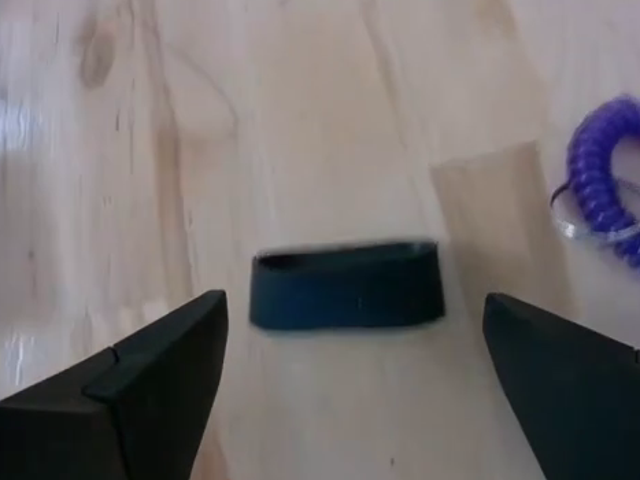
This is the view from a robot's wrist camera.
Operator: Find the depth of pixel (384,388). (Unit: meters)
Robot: Around 0.126 meters.
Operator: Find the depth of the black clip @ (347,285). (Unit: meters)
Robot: Around 0.116 meters.
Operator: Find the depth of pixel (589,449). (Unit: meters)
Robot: Around 0.072 meters.
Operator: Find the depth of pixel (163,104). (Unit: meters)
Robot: Around 0.169 meters.
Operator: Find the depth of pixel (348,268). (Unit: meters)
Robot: Around 0.116 meters.
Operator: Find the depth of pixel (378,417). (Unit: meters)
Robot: Around 0.125 meters.
